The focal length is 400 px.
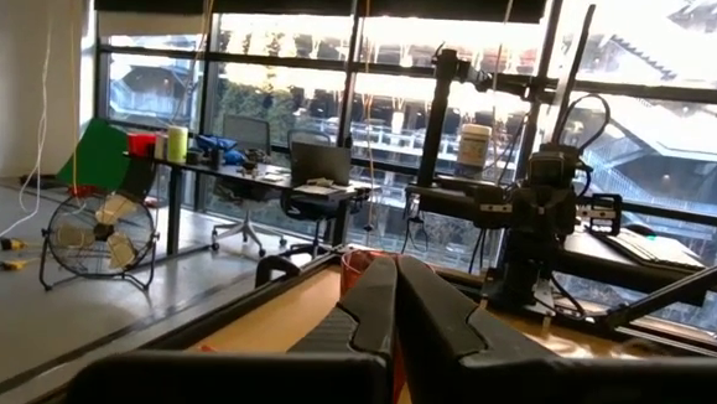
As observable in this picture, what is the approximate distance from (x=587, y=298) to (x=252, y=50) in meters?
3.75

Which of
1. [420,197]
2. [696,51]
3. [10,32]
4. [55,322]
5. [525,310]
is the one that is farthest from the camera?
[10,32]

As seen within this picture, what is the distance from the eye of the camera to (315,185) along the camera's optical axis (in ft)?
7.51

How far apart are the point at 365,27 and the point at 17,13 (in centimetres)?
326.5

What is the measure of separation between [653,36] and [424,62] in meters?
1.58

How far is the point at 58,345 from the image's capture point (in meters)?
1.74

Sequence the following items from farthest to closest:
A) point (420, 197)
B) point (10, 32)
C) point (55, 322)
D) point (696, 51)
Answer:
point (10, 32) > point (696, 51) > point (55, 322) > point (420, 197)

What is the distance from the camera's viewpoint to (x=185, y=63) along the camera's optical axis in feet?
13.32

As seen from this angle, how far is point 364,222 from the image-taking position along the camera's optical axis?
138.11 inches

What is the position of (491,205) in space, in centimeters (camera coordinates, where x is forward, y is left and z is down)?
(60.5, -19.8, 0.5)

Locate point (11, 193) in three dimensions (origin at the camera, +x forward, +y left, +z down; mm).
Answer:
(3818, 3413, -80)

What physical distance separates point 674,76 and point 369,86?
2199 millimetres

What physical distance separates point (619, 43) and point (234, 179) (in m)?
2.81

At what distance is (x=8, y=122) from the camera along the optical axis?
12.230ft

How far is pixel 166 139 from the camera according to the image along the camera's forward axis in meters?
2.44

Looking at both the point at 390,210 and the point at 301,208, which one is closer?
the point at 301,208

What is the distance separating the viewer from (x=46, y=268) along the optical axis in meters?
2.45

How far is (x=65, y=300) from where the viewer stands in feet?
6.94

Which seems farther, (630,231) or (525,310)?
(630,231)

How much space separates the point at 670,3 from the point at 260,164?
2.99 meters

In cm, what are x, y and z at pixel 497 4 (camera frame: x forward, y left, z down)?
(307.5, -105.3, -150.2)

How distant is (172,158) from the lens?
95.92 inches

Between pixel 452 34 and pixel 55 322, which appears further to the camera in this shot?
pixel 452 34
